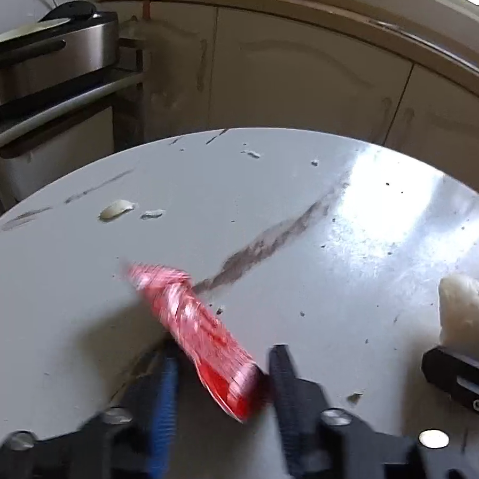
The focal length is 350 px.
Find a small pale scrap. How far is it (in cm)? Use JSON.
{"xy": [117, 208], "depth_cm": 21.3}
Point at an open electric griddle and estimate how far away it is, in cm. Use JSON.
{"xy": [41, 52], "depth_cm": 52.3}
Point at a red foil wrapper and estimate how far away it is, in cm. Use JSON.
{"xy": [199, 335], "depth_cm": 12.5}
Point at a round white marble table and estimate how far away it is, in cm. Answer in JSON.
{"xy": [328, 218], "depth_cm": 22.7}
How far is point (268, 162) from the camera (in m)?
0.264
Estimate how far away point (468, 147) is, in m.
0.496
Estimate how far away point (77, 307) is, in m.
0.162
